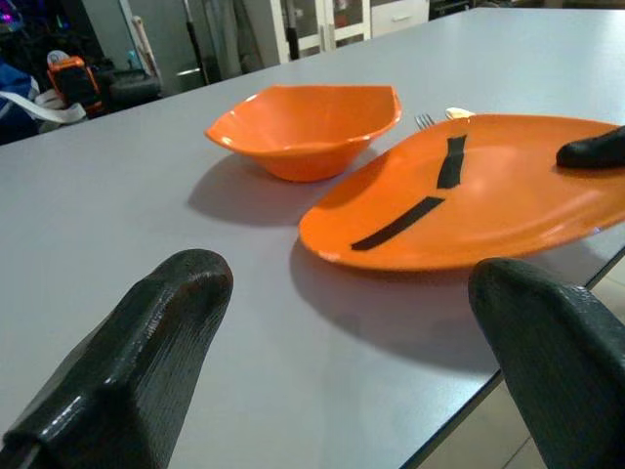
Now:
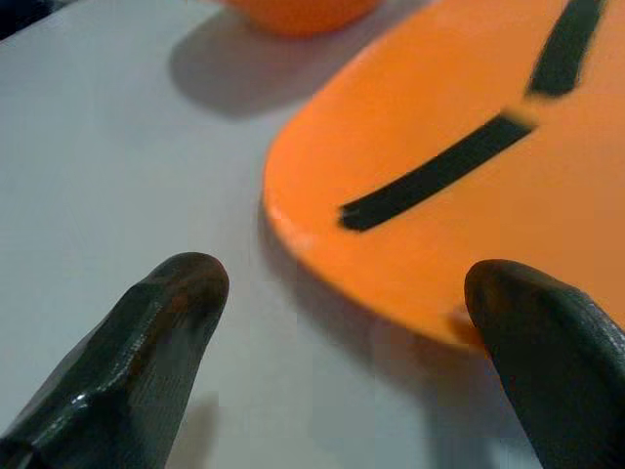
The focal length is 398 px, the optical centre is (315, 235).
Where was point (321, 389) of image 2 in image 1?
[244, 321]
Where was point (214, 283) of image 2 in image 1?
on the gripper
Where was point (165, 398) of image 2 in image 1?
on the gripper
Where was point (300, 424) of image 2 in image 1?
[233, 336]
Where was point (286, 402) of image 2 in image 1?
[226, 328]
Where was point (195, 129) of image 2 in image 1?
[165, 210]
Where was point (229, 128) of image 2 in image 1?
[189, 210]
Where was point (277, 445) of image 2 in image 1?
[221, 344]
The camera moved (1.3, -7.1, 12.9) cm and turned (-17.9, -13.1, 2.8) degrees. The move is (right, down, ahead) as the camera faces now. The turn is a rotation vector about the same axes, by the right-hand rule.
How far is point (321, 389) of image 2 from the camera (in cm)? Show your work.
Match in image 1: (244, 321)
Lens distortion: small
Corrected for the turn = (244, 321) rotated by (17.9, 13.1, -2.8) degrees = (338, 195)
Parallax in y = 195 - 389 = -194 px
Pixels from centre = 195 - 235 = -40 px
Depth = (focal length * move down - pixels from centre * move ahead) / parallax = (398 * (-7.1) - (-40) * 12.9) / (-194) = (-2825.8 - (-516)) / (-194) = -2309.8 / (-194) = 11.9 cm
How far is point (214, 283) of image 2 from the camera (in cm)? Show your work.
Match in image 1: it moves with the camera, so can't triangulate
Estimated depth ≈ 9.3 cm
